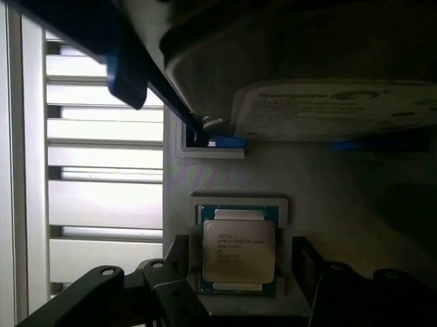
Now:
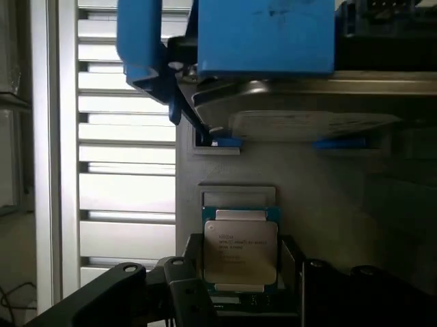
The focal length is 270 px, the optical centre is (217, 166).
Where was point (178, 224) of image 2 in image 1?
[167, 243]
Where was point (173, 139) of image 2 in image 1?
[161, 139]
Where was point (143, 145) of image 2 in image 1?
[124, 146]
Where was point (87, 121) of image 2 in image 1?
[58, 116]
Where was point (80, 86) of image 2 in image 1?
[48, 73]
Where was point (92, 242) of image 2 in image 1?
[65, 264]
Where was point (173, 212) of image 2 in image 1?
[160, 228]
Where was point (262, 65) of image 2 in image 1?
out of view
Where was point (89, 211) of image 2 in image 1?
[62, 227]
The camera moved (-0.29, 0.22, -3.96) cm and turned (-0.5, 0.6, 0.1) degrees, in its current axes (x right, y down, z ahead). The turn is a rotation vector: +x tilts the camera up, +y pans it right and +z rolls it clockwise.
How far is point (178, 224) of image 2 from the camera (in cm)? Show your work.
Match in image 1: (167, 243)
Lens distortion: small
Corrected for the turn = (167, 243) rotated by (0.5, -0.6, -0.1) degrees = (164, 241)
Shift in y = 241 - 224 = 17 px
Pixels from centre = 241 - 166 = 75 px
Depth = (focal length * move down - pixels from centre * move ahead) / shift = (270 * 0.22 - 75 * (-3.96)) / 17 = (59.4 - (-297)) / 17 = 356.4 / 17 = 21.0 cm
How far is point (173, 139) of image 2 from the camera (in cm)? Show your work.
Match in image 1: (161, 139)
Lens distortion: small
Corrected for the turn = (161, 139) rotated by (0.5, -0.6, -0.1) degrees = (158, 137)
Shift in x = 158 - 173 = -15 px
Pixels from centre = 158 - 217 = -59 px
Depth = (focal length * move right - pixels from centre * move ahead) / shift = (270 * (-0.29) - (-59) * (-3.96)) / (-15) = (-78.3 - 233.64) / (-15) = -311.94 / (-15) = 20.8 cm
